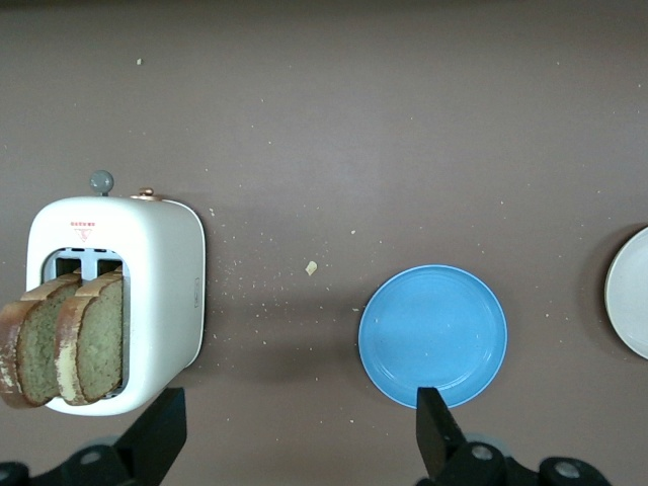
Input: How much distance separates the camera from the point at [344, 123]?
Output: 20.7 inches
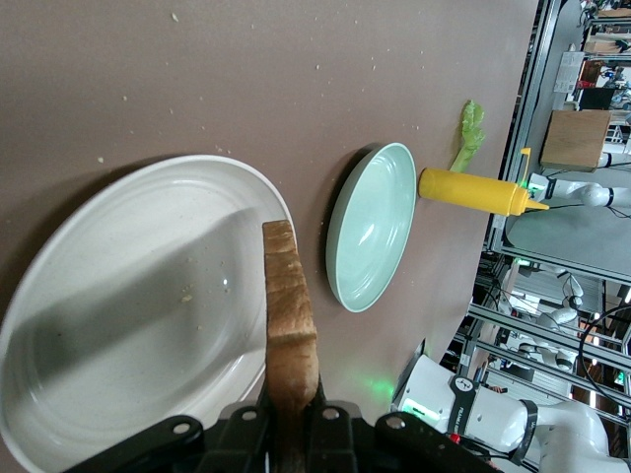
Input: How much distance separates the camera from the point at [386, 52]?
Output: 15.8 inches
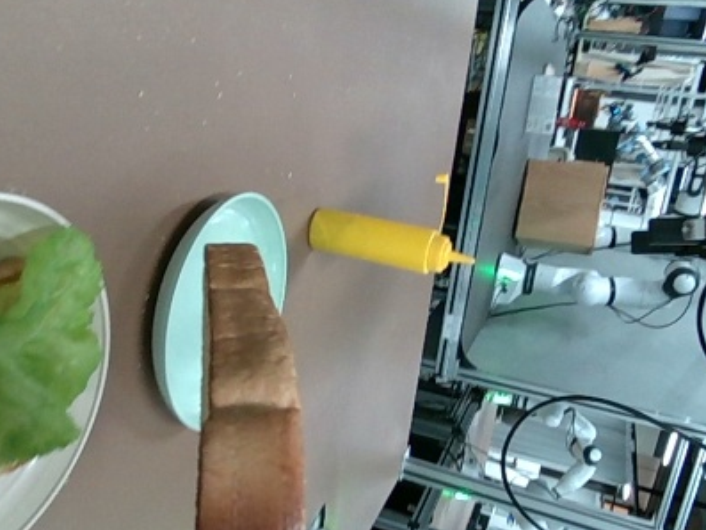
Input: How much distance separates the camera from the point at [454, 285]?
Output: 86.6 inches
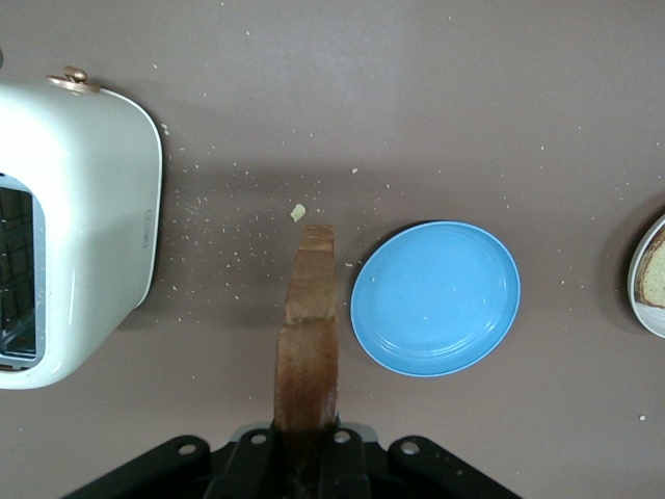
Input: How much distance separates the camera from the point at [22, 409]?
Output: 19.5 inches
